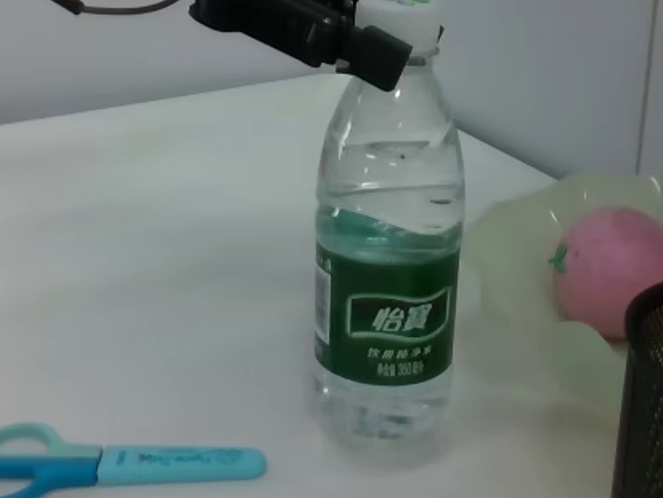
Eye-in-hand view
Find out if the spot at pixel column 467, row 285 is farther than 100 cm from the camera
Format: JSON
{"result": false}
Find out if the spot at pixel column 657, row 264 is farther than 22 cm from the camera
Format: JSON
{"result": true}
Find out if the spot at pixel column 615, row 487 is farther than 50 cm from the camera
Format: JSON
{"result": false}
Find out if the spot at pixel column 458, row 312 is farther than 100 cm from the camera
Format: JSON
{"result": false}
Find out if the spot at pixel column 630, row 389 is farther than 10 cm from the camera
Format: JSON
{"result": true}
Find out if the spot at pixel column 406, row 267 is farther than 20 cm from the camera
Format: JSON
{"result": true}
